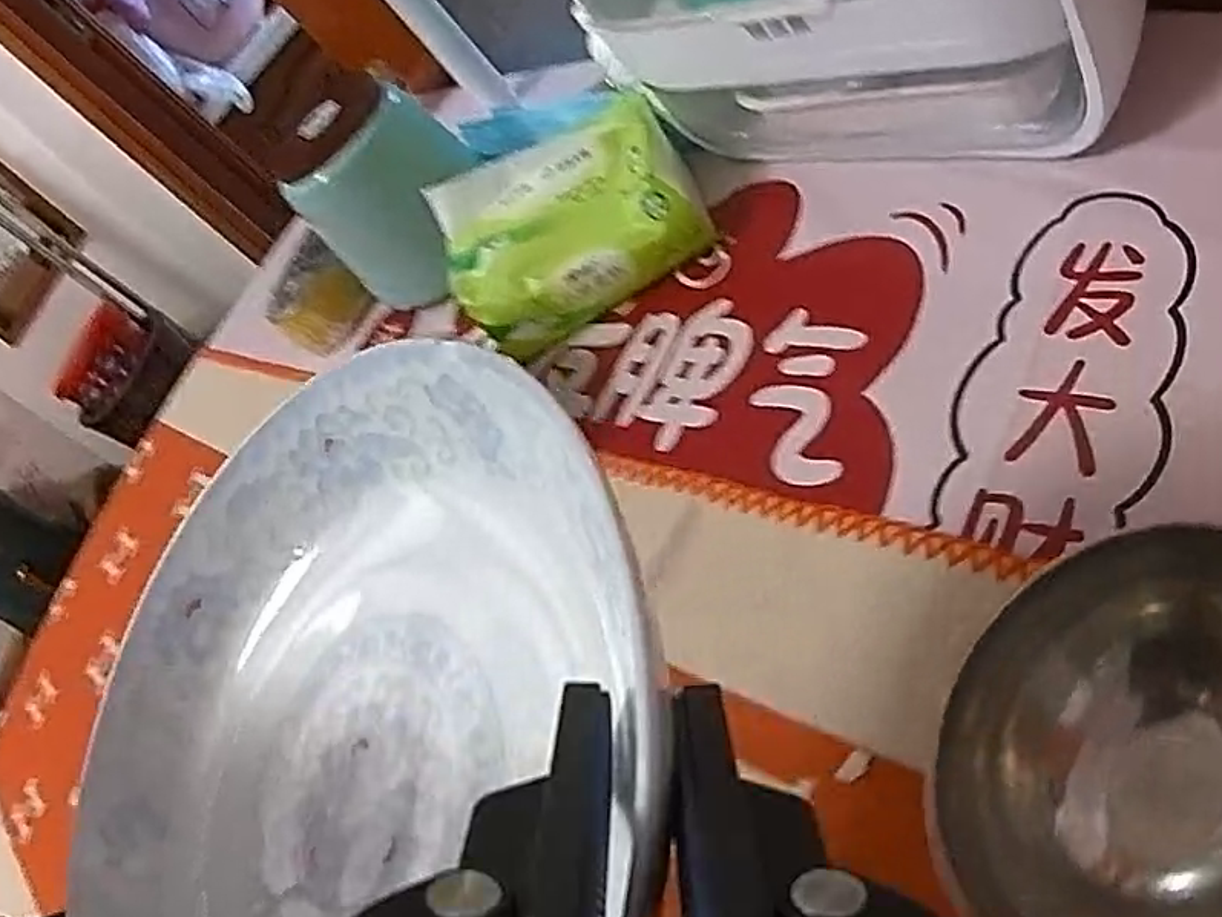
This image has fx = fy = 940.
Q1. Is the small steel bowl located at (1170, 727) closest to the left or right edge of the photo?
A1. right

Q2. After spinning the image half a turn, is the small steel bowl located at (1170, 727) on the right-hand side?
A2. no

